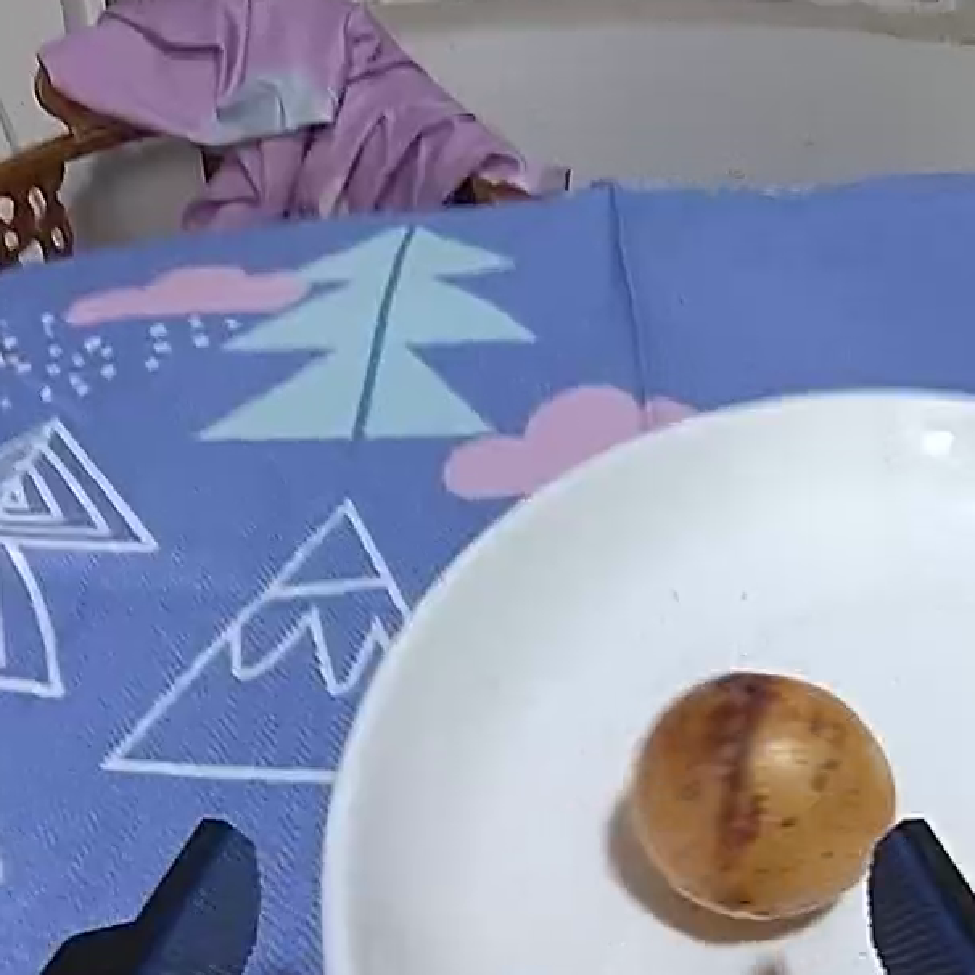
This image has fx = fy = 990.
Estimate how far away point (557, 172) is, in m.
0.72
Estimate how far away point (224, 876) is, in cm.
10.6
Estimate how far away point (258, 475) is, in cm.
27.4
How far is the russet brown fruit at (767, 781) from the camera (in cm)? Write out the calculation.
True size ≈ 4.0 cm
Edges: (693, 905), (823, 689)
Size in the image = √((823 - 693)² + (905 - 689)²) = 252 px
Depth = focal length · true size / size in the image = 990 · 4.0 / 252 = 15.7 cm
